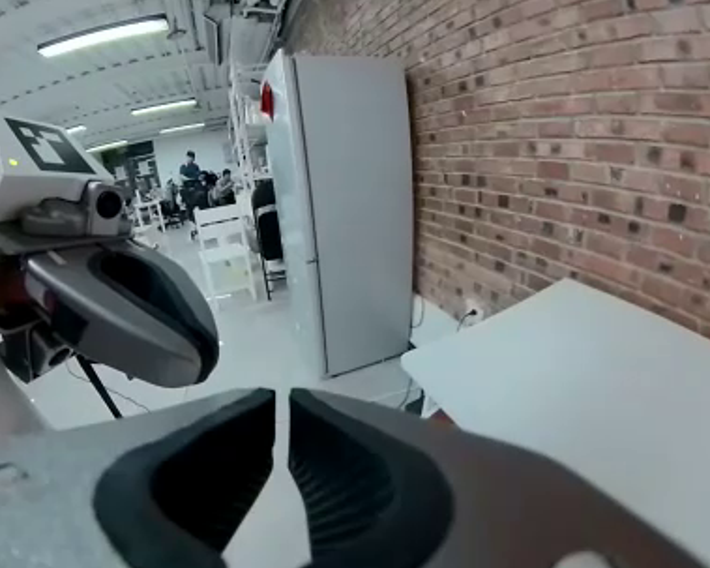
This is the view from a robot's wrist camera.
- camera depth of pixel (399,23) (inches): 40
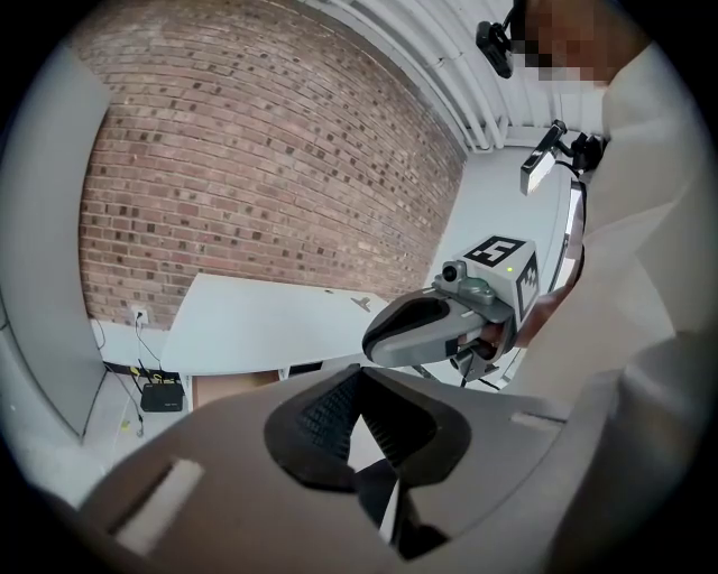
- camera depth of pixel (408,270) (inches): 64
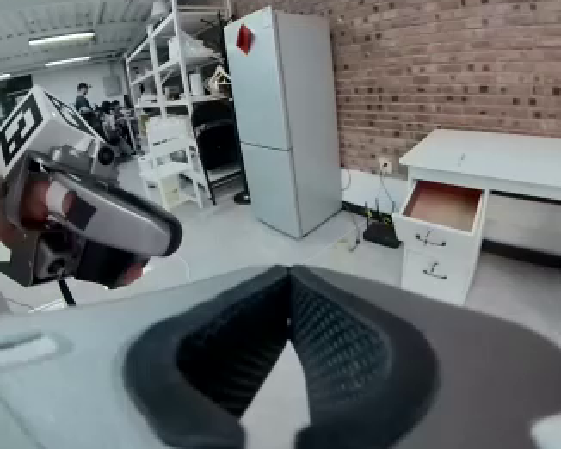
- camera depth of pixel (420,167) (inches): 36
